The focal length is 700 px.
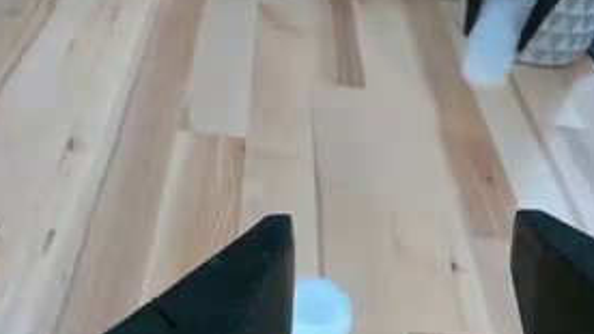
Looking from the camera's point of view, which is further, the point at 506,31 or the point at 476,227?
the point at 506,31

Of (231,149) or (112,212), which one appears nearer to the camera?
(112,212)

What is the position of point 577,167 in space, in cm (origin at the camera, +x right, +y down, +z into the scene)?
(20.2, 0.0, 49.1)

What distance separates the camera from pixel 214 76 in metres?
0.51

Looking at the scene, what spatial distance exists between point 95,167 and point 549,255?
1.152 ft

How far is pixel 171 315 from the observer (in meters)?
0.07

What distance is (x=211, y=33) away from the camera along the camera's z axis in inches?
21.90

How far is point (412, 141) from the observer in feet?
1.59

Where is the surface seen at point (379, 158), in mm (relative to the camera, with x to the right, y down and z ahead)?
(56, -6, 462)

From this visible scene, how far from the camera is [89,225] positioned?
37.2 centimetres

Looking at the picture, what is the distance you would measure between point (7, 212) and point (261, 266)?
1.045 feet

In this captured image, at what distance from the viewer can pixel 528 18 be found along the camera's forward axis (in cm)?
44.7

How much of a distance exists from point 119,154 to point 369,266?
0.532ft

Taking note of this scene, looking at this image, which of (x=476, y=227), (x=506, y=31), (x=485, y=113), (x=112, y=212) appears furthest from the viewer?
(x=485, y=113)

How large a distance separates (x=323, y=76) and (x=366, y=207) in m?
0.15

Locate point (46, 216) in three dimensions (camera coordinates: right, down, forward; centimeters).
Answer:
(-13.0, 2.5, 37.3)

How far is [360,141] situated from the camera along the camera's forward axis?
474 millimetres

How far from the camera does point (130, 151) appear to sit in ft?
1.39

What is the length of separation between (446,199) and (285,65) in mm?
172

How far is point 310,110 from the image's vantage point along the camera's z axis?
493mm

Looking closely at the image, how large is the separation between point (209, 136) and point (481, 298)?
193 millimetres

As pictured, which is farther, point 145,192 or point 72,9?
point 72,9

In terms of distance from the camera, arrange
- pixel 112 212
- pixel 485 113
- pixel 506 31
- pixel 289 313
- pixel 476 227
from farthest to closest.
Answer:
pixel 485 113, pixel 506 31, pixel 476 227, pixel 112 212, pixel 289 313
